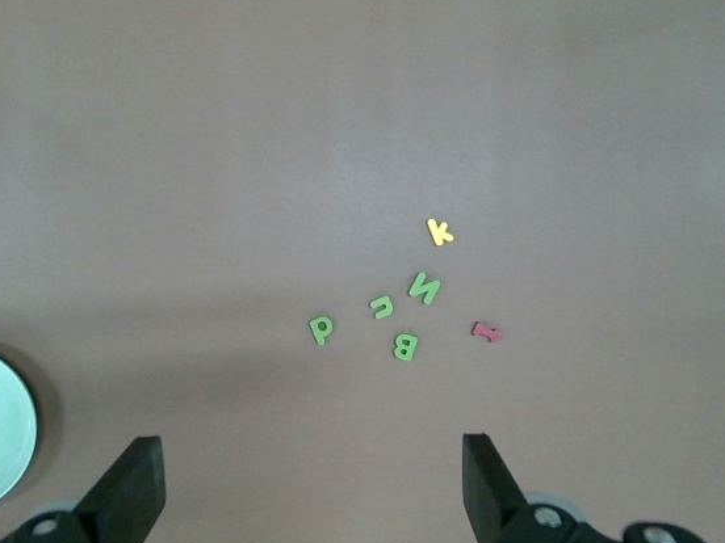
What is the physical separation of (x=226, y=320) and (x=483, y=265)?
319mm

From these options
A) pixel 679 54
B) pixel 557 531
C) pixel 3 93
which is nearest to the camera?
pixel 557 531

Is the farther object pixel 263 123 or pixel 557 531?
pixel 263 123

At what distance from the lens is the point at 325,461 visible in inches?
24.72

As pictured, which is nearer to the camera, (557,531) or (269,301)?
(557,531)

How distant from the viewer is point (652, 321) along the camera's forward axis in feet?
2.149

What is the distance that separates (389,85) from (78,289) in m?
0.441

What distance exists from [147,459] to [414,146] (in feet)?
1.739

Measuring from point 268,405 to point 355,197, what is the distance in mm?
273

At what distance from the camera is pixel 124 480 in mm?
122

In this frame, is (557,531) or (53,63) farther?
(53,63)

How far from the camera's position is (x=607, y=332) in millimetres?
650

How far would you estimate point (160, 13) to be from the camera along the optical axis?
0.573m

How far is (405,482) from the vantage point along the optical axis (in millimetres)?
639

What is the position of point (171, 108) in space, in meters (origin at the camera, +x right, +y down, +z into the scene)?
(-0.224, -0.192, 0.581)

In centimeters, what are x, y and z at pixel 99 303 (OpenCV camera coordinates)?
(-31.1, 3.8, 58.9)

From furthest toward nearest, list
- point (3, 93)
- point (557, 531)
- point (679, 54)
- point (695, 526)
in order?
point (695, 526), point (679, 54), point (3, 93), point (557, 531)

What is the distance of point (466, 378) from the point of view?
63.7 centimetres

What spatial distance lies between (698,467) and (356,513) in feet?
1.468

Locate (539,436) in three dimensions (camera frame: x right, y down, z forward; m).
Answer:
(0.223, 0.208, 0.652)

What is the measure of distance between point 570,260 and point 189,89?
506mm

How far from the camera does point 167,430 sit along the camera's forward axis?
1.990 feet

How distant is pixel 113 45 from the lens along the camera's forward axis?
570 millimetres
